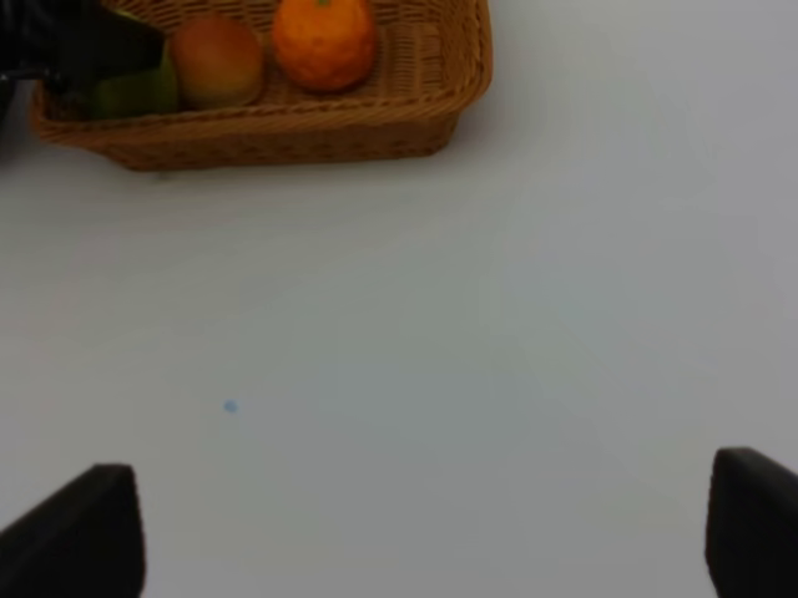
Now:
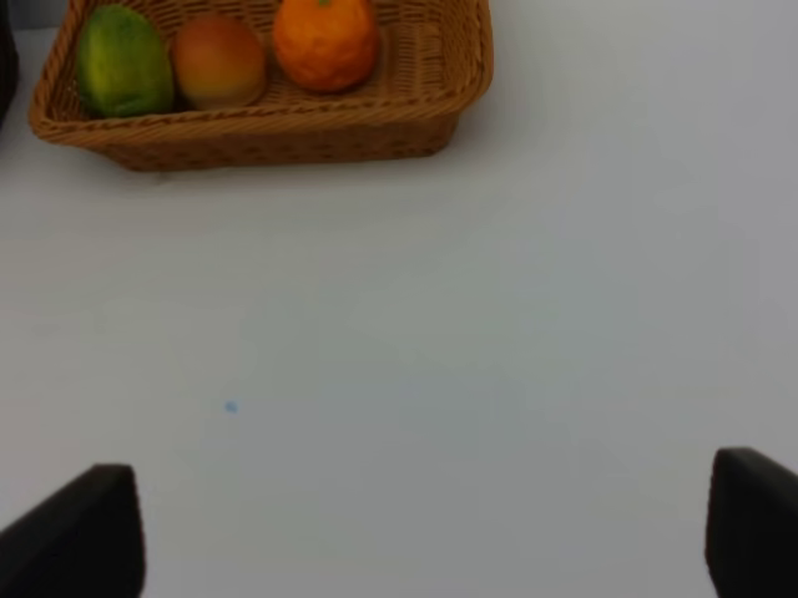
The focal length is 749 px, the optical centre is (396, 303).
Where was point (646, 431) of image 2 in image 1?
[647, 431]
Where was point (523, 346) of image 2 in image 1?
[523, 346]
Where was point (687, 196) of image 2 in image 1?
[687, 195]
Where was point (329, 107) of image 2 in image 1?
[329, 107]
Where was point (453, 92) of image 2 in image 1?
[452, 92]
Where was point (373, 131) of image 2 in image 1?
[372, 131]
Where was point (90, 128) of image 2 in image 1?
[89, 129]
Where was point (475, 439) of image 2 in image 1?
[476, 438]
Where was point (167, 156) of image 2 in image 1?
[167, 156]
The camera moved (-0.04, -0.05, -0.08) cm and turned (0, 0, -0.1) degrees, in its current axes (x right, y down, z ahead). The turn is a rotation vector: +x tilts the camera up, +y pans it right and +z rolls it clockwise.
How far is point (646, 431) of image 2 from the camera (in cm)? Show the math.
Same point in image 1: (647, 431)
Lens distortion: small
Corrected for the turn = (647, 431) rotated by (0, 0, 0.1) degrees = (647, 431)
Disparity in x = 647 - 646 = 1 px, too small to triangulate
Estimated depth ~ 39.2 cm
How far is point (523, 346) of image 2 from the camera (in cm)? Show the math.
Same point in image 1: (523, 346)
Lens distortion: small
Corrected for the turn = (523, 346) rotated by (0, 0, 0.1) degrees = (523, 346)
Disparity in x = 523 - 523 = 0 px, too small to triangulate
Estimated depth ~ 42.6 cm
